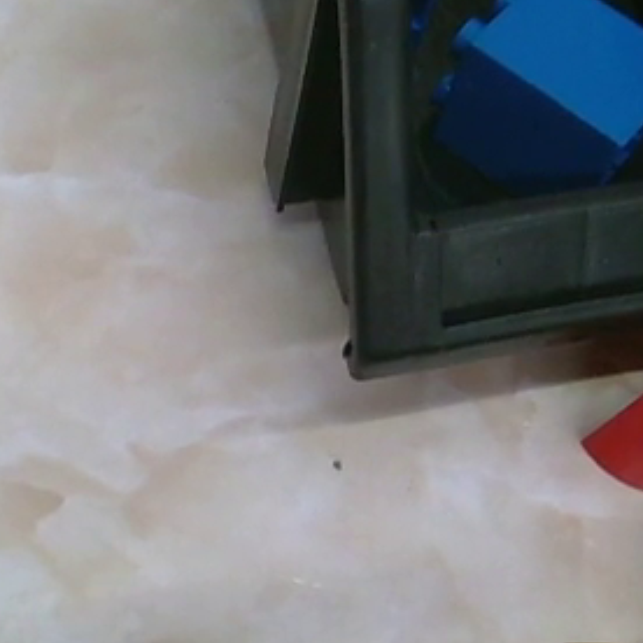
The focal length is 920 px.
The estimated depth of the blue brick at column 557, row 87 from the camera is 18.7 centimetres.
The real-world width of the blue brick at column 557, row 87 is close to 4.2 centimetres.
